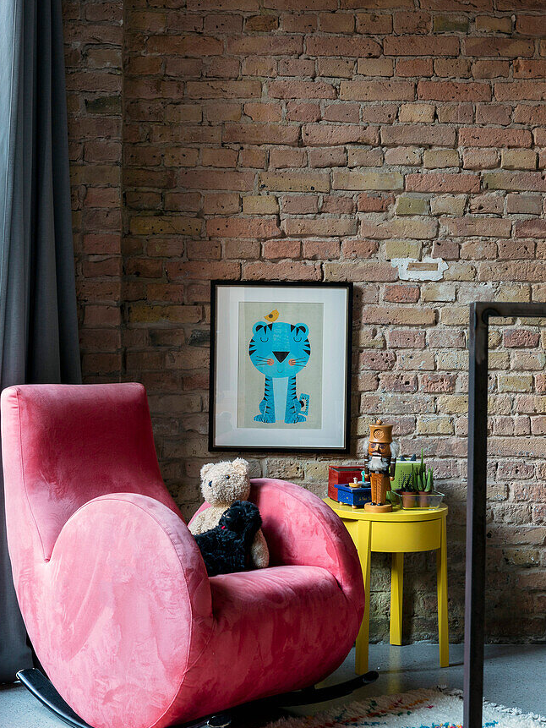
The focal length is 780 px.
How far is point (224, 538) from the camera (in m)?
2.193
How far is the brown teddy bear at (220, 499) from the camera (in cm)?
237.7
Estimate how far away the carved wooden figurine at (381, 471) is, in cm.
261.5
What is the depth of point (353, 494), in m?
2.623
